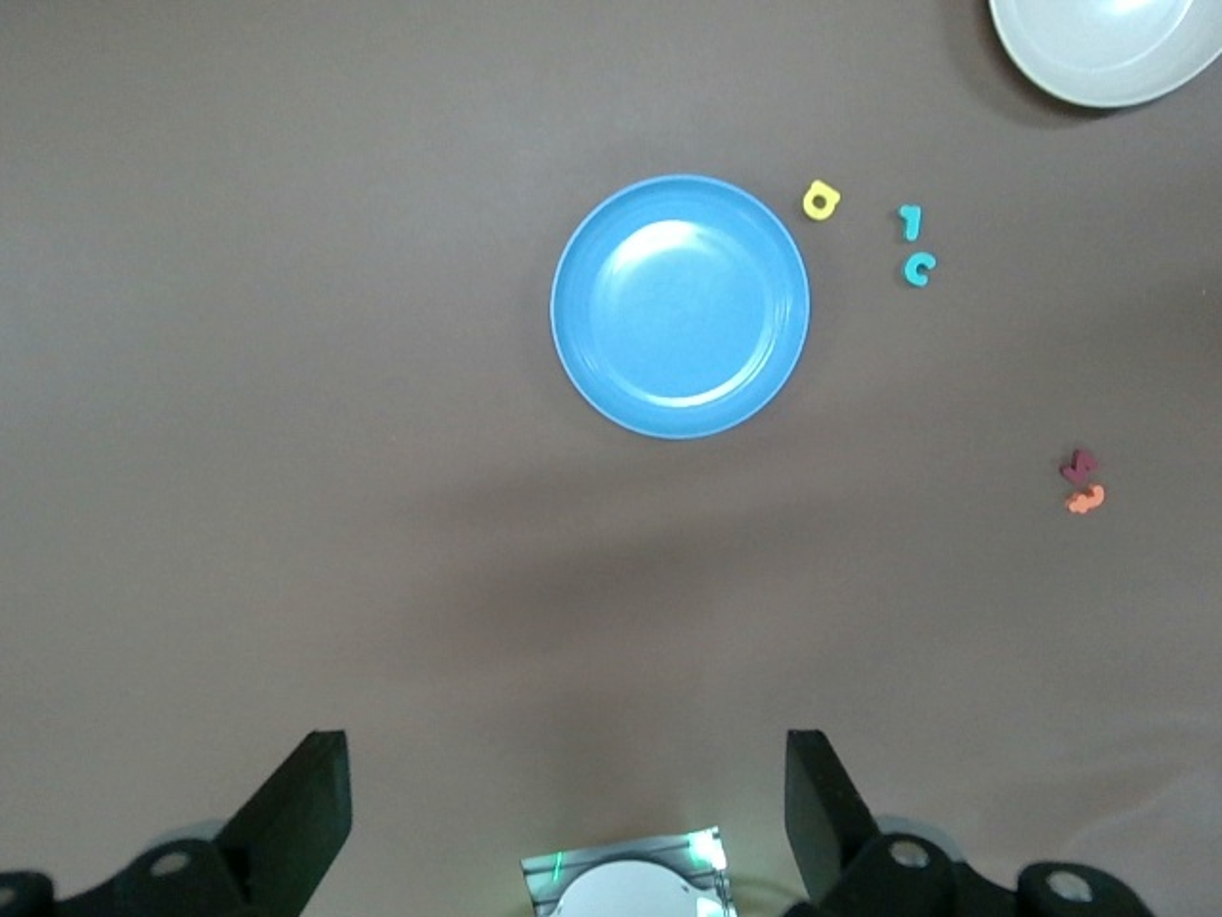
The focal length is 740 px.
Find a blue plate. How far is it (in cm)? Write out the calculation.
Position in the image: (680, 291)
Edges: (681, 176), (681, 438)
Span in pixels = 438 - 176 = 262 px
Physical span ≈ 19.8 cm
Depth = focal length * physical span / span in pixels = 740 * 19.8 / 262 = 55.9 cm
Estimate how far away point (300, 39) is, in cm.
53.7
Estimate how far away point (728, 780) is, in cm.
69.6
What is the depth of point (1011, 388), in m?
0.607
